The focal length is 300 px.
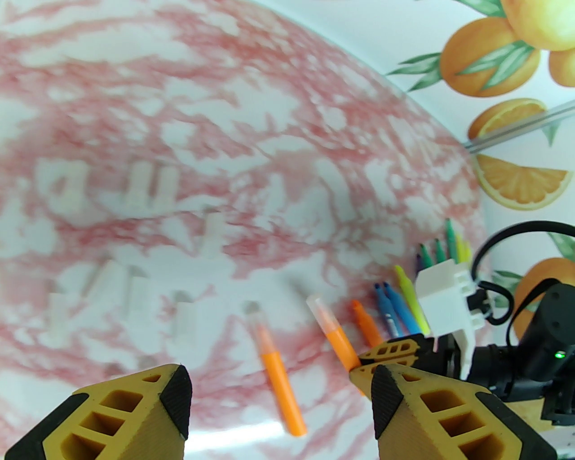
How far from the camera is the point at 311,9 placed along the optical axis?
387mm

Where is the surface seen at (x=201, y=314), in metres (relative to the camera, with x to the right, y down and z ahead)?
(-0.060, 0.063, 0.221)

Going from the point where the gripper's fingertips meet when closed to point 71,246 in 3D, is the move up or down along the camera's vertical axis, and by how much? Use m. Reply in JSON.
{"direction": "up", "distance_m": 0.035}

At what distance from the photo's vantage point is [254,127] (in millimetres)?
291

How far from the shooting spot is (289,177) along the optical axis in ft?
0.989

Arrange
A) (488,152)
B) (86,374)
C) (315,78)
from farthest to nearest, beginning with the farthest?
(488,152) → (315,78) → (86,374)

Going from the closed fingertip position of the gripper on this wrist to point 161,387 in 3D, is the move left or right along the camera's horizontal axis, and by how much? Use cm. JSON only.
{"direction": "left", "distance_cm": 2.8}

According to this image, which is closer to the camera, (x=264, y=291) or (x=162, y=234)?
(x=162, y=234)

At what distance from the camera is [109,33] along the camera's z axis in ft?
0.693

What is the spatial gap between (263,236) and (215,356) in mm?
111

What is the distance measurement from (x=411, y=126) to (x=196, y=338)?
0.514 metres

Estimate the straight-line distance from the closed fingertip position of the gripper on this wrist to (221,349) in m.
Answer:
0.146

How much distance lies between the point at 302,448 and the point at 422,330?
8.99 inches

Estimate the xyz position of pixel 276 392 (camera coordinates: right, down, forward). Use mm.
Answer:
(-3, 139, 237)

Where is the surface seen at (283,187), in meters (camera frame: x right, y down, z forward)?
(0.004, -0.042, 0.294)

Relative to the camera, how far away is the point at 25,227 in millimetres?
153

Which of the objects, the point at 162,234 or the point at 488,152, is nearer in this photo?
the point at 162,234

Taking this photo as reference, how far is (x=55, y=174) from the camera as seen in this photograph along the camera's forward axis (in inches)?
6.83

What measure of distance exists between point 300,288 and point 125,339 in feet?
0.535

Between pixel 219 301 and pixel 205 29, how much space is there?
29.2cm

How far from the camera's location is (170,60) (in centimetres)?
24.8

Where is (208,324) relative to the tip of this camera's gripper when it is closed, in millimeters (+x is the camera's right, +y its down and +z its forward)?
(-50, 26, 131)

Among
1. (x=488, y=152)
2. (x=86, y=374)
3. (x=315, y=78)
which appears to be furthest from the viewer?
(x=488, y=152)

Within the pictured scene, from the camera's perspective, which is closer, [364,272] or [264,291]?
[264,291]

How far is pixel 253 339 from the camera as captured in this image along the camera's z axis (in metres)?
0.241

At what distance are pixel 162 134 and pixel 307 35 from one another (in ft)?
0.993

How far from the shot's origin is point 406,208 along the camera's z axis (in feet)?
1.384
